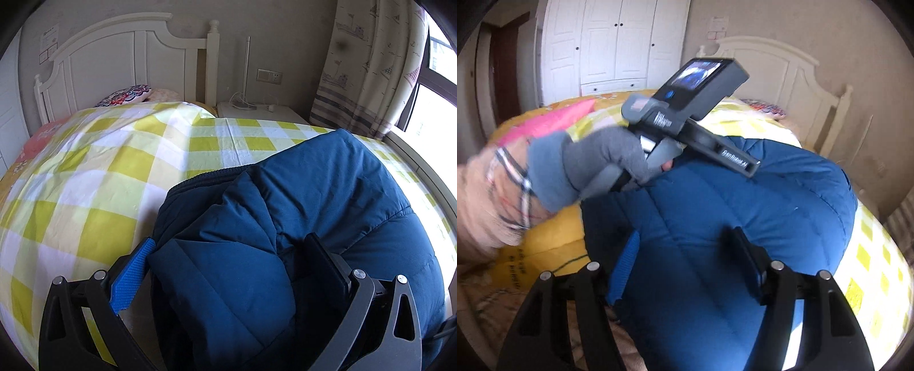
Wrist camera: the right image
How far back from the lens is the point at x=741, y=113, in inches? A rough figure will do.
20 inches

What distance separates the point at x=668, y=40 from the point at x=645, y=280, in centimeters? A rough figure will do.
241 centimeters

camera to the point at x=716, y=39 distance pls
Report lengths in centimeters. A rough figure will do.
132 centimeters

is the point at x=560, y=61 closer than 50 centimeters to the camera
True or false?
false

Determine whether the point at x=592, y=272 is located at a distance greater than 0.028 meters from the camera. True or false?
true

